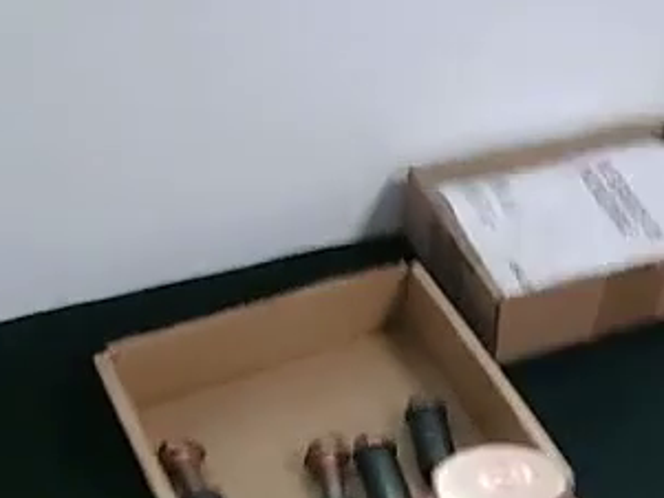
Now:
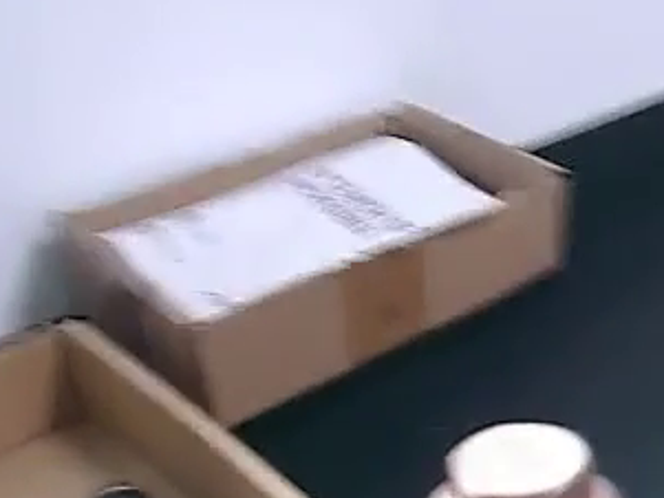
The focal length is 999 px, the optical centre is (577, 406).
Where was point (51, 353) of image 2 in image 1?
[398, 284]
